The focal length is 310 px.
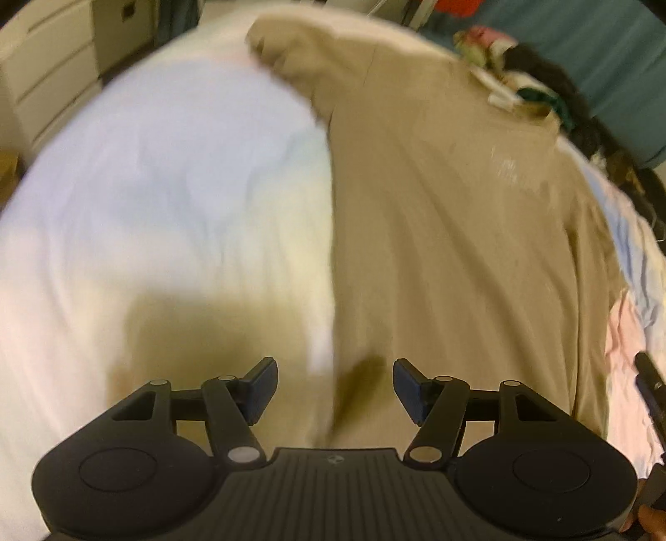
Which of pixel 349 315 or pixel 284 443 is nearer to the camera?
pixel 284 443

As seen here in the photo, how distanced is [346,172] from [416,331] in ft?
0.444

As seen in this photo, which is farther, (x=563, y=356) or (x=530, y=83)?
(x=530, y=83)

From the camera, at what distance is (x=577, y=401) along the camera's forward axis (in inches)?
9.44

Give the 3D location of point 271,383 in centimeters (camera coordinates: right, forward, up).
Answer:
(-2.8, 12.5, -3.9)

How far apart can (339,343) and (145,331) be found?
0.380 feet

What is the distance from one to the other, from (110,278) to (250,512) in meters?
0.173

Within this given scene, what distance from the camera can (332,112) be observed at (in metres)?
0.268

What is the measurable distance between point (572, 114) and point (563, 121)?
0.201 feet

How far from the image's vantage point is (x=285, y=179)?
0.726ft

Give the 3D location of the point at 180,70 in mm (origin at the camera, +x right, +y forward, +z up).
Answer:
(-171, 246, 240)

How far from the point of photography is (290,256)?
198 millimetres

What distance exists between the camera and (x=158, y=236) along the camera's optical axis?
17.5cm

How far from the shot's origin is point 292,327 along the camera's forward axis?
0.594ft

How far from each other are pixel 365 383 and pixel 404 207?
14.6 centimetres

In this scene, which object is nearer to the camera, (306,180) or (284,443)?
(284,443)

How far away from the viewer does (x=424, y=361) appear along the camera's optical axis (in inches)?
7.90

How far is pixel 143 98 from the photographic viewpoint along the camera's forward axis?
0.218 m

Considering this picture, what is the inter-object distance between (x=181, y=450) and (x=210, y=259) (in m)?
0.142

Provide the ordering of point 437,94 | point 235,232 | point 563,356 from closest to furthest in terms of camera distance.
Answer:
point 235,232, point 563,356, point 437,94

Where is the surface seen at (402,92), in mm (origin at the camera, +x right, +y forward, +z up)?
(82, 327, 247)

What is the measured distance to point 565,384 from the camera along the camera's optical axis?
23.1 cm

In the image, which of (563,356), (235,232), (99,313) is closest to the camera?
(99,313)
